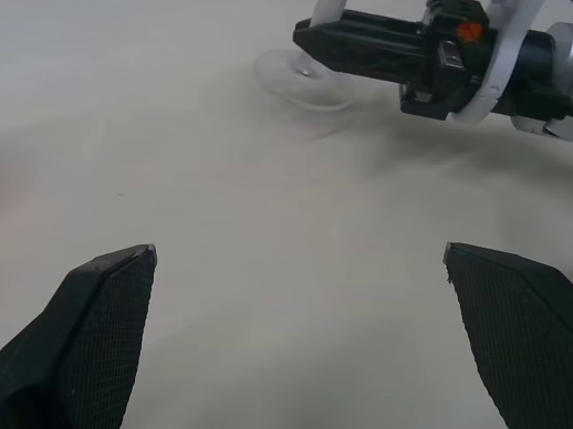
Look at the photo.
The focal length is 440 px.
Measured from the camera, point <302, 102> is 31 centimetres away.
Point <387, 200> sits 26 centimetres from the camera.
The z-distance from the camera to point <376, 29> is 25 centimetres.
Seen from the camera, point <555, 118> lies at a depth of 24 centimetres.
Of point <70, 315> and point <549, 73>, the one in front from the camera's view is point <70, 315>.
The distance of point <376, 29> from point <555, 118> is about 11 centimetres.
